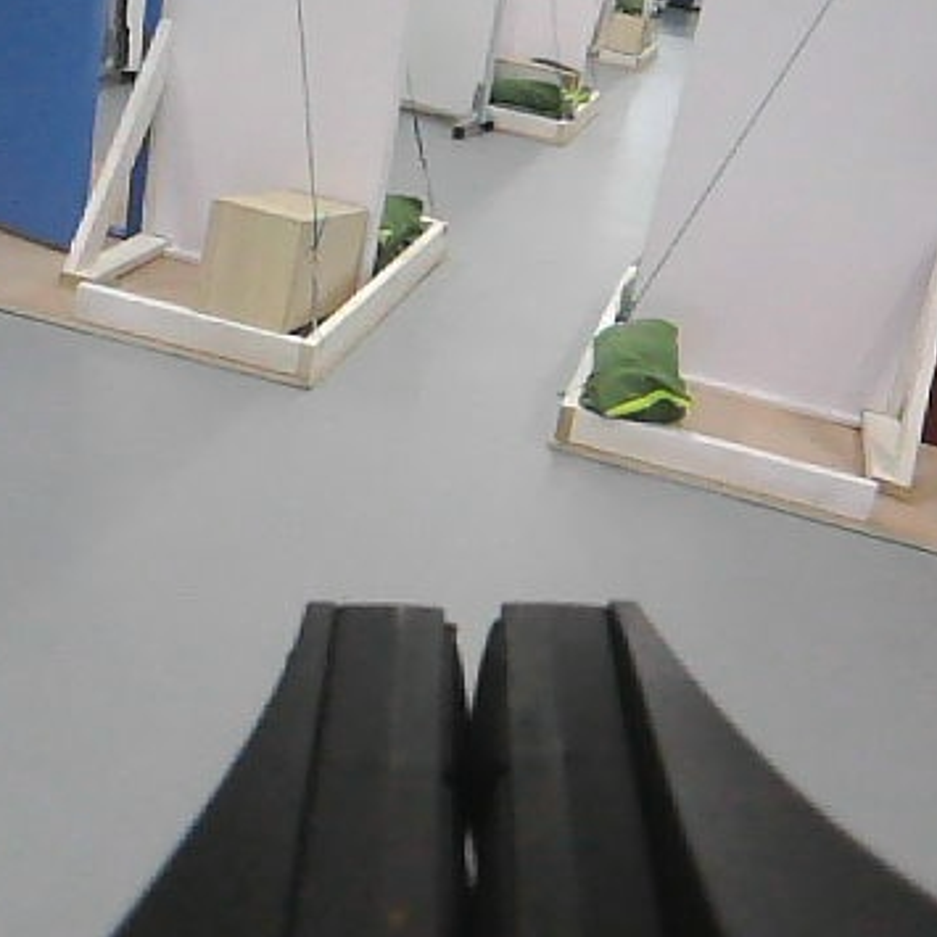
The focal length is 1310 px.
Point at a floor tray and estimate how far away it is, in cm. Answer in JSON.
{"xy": [724, 465], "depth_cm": 259.0}
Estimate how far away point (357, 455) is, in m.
2.433
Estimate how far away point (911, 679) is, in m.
2.067
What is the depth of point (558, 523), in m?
2.321
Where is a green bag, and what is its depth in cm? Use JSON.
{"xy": [634, 370], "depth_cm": 261.6}
